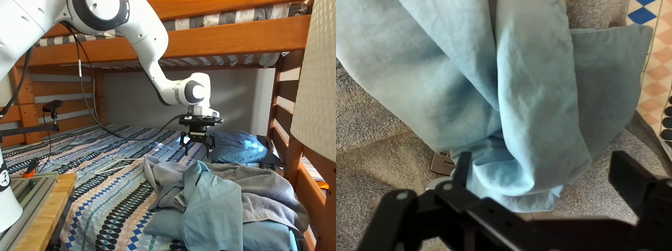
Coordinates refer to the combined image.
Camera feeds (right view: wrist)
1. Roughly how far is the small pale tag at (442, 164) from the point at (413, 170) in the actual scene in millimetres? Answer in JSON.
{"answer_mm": 38}
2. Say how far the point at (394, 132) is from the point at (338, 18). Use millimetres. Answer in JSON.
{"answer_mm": 119}
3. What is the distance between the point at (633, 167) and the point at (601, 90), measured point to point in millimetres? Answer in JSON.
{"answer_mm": 158}
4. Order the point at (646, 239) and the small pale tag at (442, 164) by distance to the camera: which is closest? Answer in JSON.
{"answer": "point at (646, 239)"}
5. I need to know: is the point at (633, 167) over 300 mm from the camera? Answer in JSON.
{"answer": false}
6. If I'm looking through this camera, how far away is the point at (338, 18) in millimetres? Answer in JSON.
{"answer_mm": 199}
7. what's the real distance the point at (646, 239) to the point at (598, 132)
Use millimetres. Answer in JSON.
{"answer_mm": 241}
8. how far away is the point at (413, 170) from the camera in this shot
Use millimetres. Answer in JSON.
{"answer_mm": 309}
